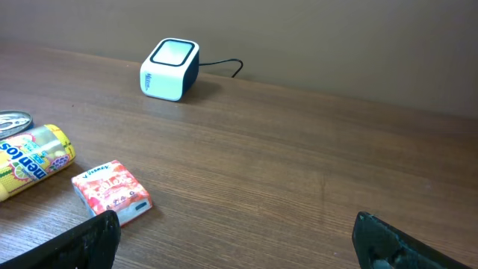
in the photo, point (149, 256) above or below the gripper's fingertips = below
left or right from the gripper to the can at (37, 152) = left
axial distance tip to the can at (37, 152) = 16.0 centimetres
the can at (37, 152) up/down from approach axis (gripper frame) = 5.9 centimetres down
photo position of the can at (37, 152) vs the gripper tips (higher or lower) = higher
